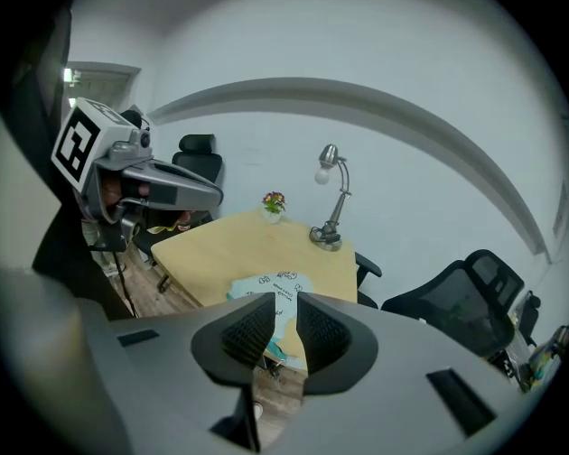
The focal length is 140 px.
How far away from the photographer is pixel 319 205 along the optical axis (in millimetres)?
845

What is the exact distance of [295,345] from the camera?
21.7cm

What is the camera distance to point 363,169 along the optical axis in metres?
0.677

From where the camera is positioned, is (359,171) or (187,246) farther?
(359,171)

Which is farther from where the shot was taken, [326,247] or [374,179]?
[374,179]

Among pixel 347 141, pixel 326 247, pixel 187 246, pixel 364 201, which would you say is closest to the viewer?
pixel 187 246

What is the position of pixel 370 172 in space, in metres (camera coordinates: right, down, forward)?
(0.492, -0.310, 0.669)

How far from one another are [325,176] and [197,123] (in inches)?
51.09

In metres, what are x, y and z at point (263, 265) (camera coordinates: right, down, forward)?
(-0.064, 0.116, 0.400)

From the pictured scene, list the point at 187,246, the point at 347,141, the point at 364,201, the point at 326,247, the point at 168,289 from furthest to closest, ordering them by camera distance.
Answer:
the point at 168,289 > the point at 364,201 > the point at 347,141 > the point at 326,247 > the point at 187,246

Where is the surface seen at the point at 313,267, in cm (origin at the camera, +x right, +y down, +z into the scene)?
(9.9, 13.6, 44.7)

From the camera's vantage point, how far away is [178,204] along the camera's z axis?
0.371ft

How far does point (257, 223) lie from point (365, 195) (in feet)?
2.075

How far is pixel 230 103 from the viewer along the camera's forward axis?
763mm

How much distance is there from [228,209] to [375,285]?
53.31 inches

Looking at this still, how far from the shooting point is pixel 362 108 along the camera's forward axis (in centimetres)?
54.9

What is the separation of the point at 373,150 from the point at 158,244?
1.059 metres

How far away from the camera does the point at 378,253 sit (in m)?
0.808

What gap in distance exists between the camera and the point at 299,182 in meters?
0.836

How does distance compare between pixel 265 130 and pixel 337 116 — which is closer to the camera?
pixel 337 116

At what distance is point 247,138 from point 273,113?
9.64 inches

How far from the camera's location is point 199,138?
2.857 feet

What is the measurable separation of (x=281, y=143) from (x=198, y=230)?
701 mm
